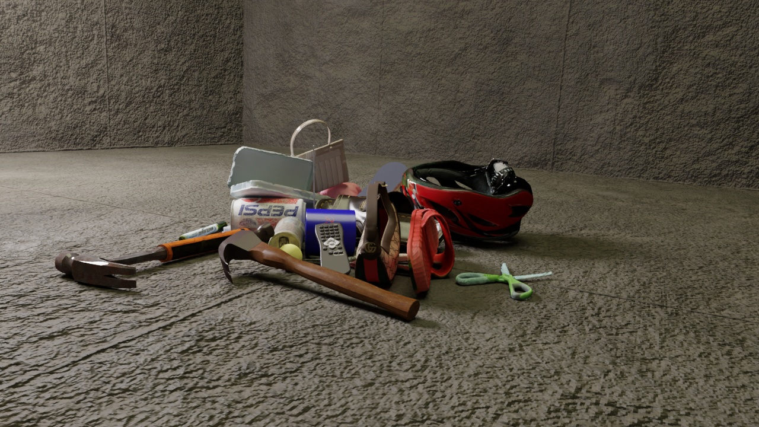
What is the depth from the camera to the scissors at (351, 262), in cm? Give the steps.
Edge pixels: (305, 258), (408, 263)
True span across the view: about 17.0 cm
Span in pixels = sqrt((408 - 305)^2 + (263 - 258)^2) = 103 px
Focal length: about 540 px
Depth = focal length * true span / span in pixels = 540 * 17.0 / 103 = 89.1 cm
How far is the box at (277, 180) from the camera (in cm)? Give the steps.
Edge pixels: (228, 186), (328, 197)
True span across the view: about 20.3 cm
Span in pixels = sqrt((328 - 228)^2 + (197 - 186)^2) = 101 px
Depth = focal length * true span / span in pixels = 540 * 20.3 / 101 = 108.5 cm
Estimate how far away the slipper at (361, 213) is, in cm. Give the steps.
Edge pixels: (320, 207), (449, 237)
True span across the view: about 25.0 cm
Span in pixels = sqrt((449 - 320)^2 + (237 - 207)^2) = 132 px
Depth = focal length * true span / span in pixels = 540 * 25.0 / 132 = 102.3 cm
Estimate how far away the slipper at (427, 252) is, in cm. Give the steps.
Edge pixels: (413, 210), (427, 291)
True span across the view: about 12.7 cm
Span in pixels = sqrt((427 - 413)^2 + (291 - 210)^2) = 82 px
Depth = focal length * true span / span in pixels = 540 * 12.7 / 82 = 83.6 cm
